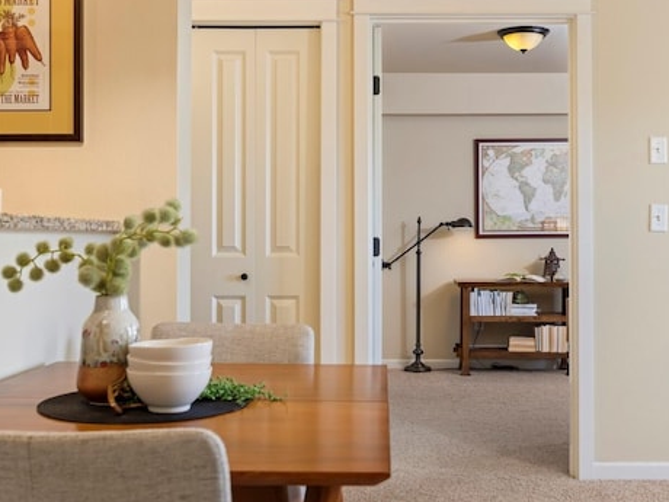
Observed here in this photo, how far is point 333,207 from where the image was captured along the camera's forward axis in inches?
115

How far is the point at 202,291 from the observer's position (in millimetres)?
3089

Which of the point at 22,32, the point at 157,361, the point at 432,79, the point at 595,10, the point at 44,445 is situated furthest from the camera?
the point at 432,79

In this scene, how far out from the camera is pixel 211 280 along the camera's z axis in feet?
10.1

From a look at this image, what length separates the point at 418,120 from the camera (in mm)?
5653

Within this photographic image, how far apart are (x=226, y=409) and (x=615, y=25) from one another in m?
2.32

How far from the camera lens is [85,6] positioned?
2255 millimetres

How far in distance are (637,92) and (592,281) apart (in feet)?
2.55

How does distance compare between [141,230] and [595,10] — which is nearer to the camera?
[141,230]

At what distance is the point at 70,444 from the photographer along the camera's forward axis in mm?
779

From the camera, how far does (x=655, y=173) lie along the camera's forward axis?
2.80 metres

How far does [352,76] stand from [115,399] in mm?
1905

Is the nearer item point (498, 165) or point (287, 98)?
point (287, 98)

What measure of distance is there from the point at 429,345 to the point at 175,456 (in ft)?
16.3

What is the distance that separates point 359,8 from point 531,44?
1.71m

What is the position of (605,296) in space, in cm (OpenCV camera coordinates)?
(108, 18, 283)

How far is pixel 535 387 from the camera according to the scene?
4771 millimetres

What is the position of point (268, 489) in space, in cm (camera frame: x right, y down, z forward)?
(-15, 53, 163)

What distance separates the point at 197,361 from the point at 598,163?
2.08 metres

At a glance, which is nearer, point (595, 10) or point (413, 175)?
point (595, 10)

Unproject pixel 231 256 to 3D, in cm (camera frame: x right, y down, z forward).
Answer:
(-43, 2, 308)

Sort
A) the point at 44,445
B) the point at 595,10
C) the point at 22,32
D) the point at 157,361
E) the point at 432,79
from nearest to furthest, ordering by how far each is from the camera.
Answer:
the point at 44,445 < the point at 157,361 < the point at 22,32 < the point at 595,10 < the point at 432,79

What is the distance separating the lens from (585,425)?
2.84 meters
